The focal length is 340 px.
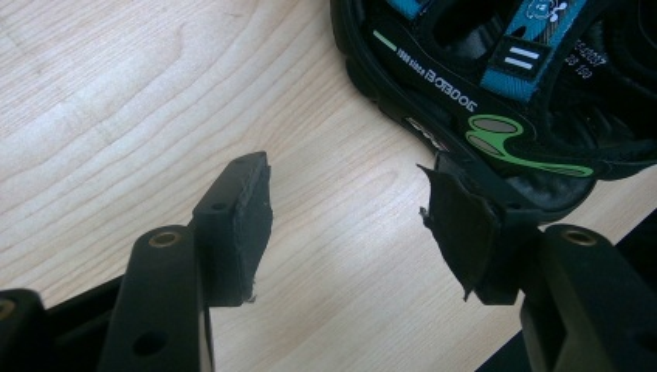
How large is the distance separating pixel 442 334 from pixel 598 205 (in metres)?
0.130

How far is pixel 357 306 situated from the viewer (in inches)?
7.46

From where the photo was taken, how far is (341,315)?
0.617 ft

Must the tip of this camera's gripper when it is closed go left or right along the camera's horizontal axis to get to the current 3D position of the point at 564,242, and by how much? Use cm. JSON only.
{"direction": "right", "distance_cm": 4.4}

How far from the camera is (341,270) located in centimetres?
18.8

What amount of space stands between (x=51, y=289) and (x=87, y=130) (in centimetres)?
8.1

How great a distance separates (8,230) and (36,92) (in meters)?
0.069

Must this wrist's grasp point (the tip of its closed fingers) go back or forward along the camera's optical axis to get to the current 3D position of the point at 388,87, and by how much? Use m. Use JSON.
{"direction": "forward", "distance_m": 0.061}

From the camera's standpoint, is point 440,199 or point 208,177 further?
point 208,177

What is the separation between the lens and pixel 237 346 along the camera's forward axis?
0.180 m

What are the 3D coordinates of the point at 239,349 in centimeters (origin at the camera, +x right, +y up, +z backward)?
(-4.8, -8.8, -18.0)

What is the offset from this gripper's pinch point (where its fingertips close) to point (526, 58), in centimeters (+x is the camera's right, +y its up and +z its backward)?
(6.6, 4.1, -1.1)

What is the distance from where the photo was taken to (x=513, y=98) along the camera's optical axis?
12.8 centimetres

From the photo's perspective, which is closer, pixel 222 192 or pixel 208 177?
pixel 222 192

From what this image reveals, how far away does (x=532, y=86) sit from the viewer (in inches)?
4.79

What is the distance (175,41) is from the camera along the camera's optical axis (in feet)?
0.576

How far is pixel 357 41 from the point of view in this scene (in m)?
0.169

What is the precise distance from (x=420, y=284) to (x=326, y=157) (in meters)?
0.092

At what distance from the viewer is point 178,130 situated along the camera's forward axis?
0.176 metres

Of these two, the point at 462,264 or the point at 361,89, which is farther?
the point at 361,89

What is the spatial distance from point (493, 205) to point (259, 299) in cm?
13.9

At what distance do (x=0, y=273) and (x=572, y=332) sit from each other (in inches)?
8.99

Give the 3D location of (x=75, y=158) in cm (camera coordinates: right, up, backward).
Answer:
(-12.8, 1.4, -16.8)

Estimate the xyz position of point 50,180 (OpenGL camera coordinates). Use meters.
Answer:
(-0.139, 0.003, -0.166)

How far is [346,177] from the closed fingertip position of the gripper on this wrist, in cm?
8.1
